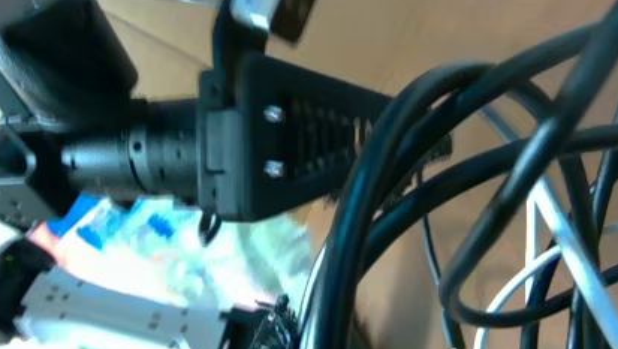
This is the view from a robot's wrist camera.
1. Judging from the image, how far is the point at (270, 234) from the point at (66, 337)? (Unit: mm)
Approximately 644 millimeters.
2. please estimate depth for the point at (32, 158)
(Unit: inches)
Around 10.1 inches.
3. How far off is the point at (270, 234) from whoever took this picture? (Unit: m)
1.072 meters or so.
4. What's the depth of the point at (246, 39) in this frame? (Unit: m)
I'd say 0.235 meters.
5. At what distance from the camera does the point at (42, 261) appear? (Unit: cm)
Close to 47.1 centimeters.
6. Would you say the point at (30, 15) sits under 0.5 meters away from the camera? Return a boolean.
true
